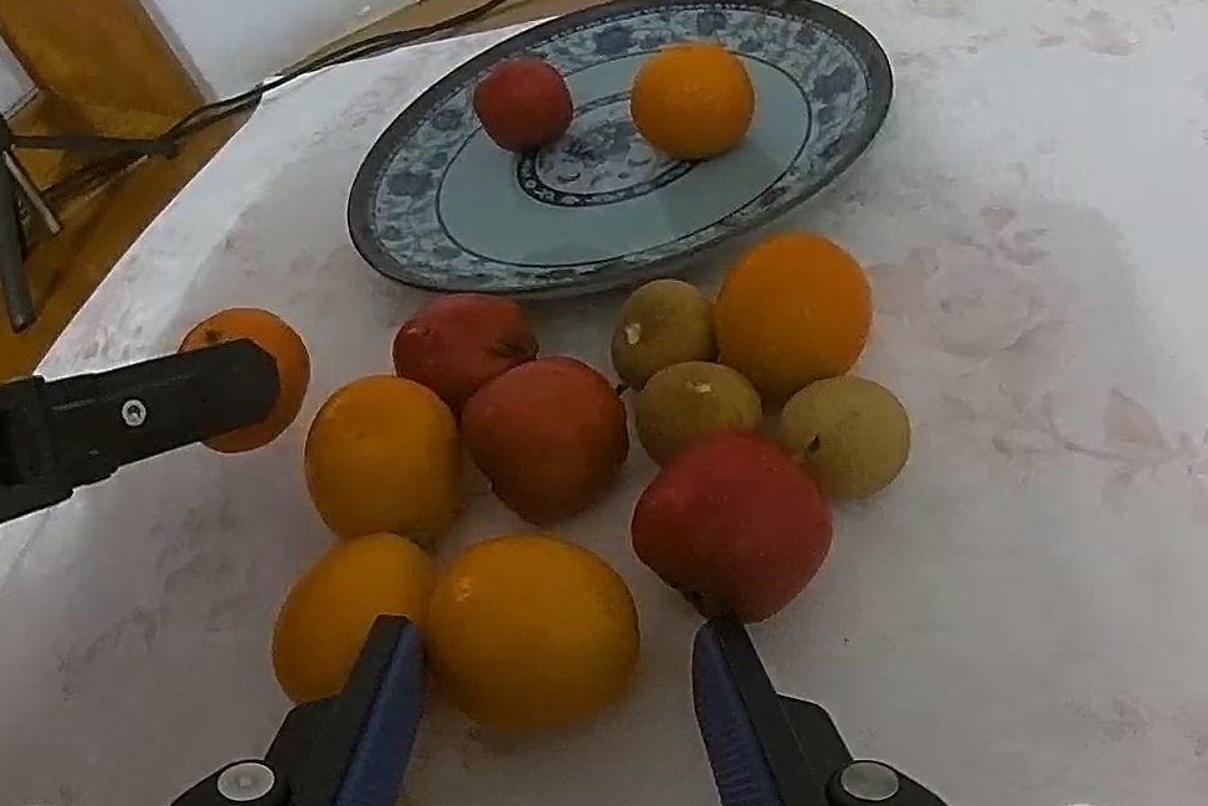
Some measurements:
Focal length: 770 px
<question>Give the 3D distance separating the red fruit at 735,523 and the patterned plate at 584,214.</question>
<answer>12.7 cm</answer>
<question>What's the depth to the red fruit at 735,523?</question>
<answer>11.5 cm</answer>
<question>Looking at this photo, what's the depth of the patterned plate?</question>
<answer>21.4 cm</answer>
<question>Width of the red fruit at 735,523 please.</question>
<answer>3.0 cm</answer>
